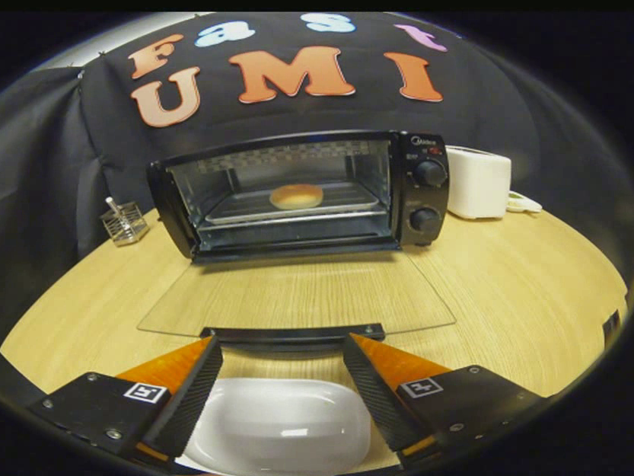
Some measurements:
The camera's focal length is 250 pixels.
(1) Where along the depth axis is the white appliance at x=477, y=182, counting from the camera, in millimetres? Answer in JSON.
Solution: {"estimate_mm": 360}
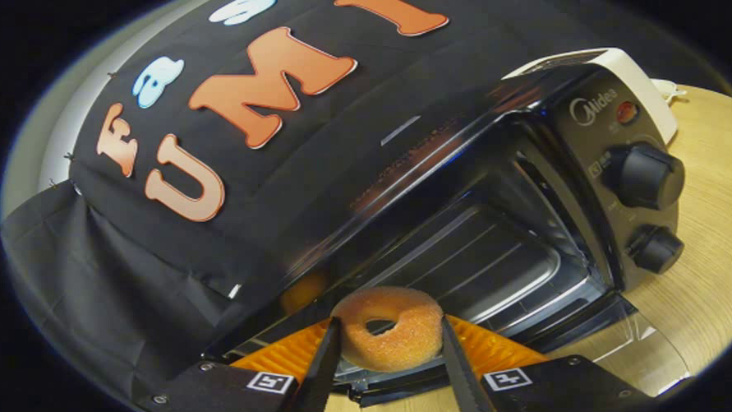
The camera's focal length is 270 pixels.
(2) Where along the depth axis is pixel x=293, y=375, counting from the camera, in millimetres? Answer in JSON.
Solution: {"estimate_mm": 82}
